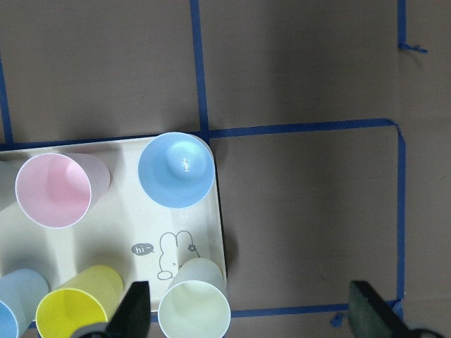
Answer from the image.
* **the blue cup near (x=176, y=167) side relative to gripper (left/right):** left
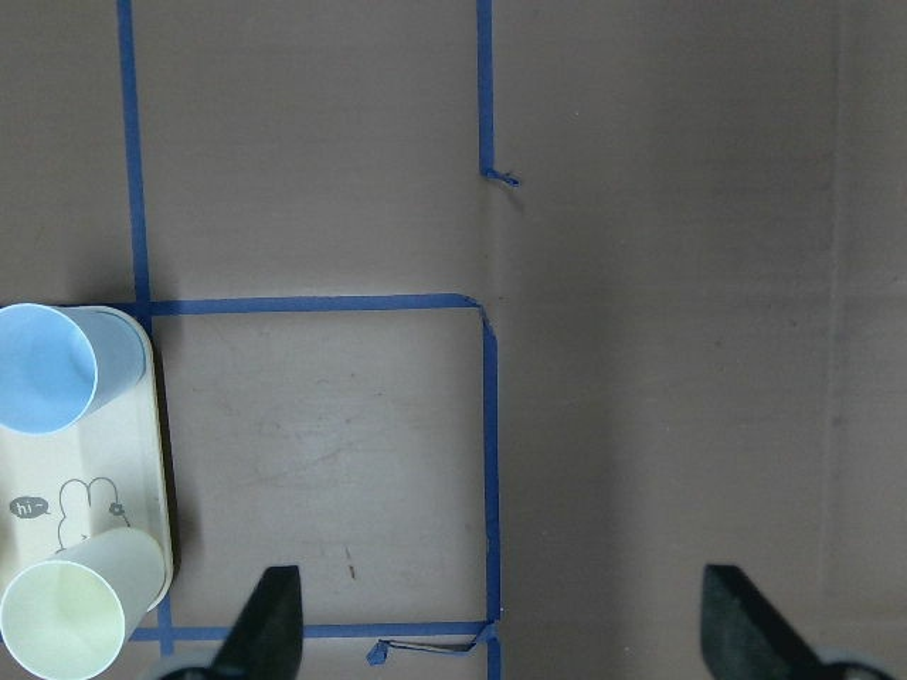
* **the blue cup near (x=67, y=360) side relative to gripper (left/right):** left
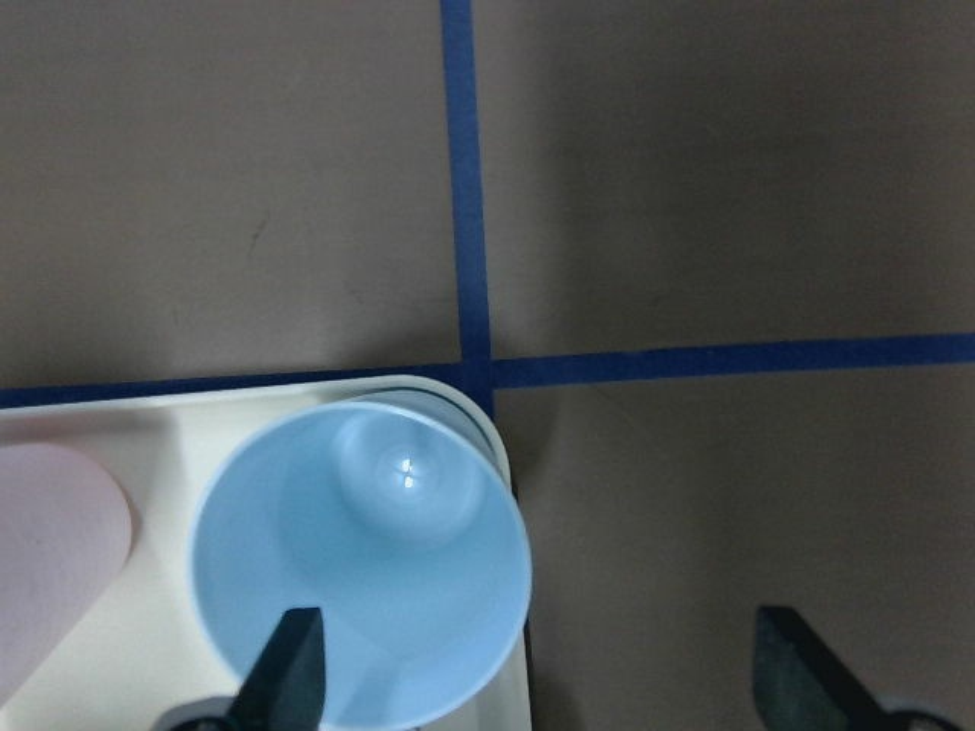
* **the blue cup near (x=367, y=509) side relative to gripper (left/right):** left
